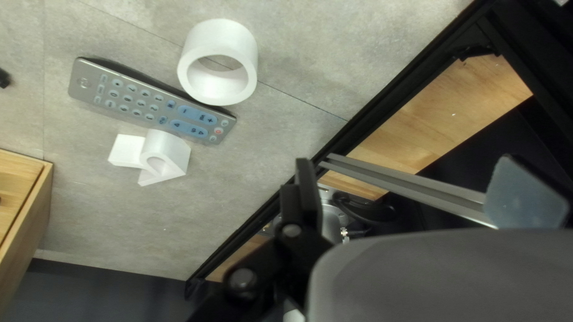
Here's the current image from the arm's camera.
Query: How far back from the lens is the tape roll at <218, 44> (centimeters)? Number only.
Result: 24.7
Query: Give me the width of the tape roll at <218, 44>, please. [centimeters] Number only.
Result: 6.3
